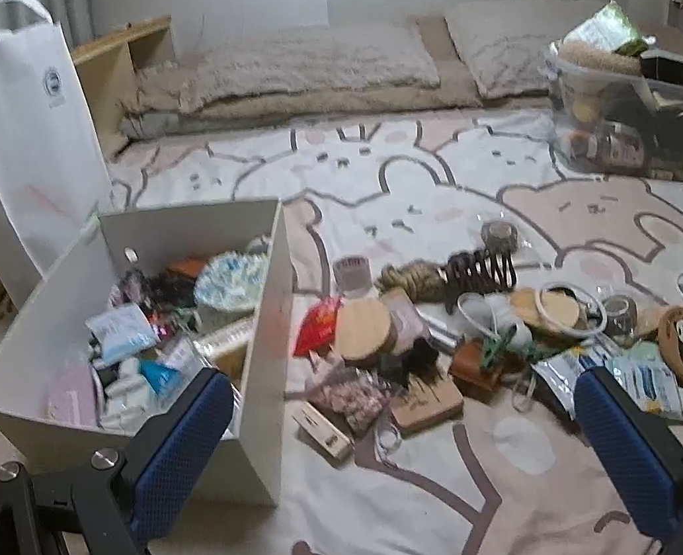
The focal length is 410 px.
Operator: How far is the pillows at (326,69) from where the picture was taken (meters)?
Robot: Close to 0.928 m.
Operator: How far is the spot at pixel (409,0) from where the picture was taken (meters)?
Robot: Close to 1.102 m.
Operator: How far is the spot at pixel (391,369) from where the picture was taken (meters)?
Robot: Close to 0.348 m.
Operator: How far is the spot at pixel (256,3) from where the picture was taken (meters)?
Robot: Close to 1.124 m.
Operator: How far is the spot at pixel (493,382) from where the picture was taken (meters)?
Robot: Close to 0.333 m.
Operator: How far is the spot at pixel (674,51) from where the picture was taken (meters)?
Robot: Close to 0.879 m.
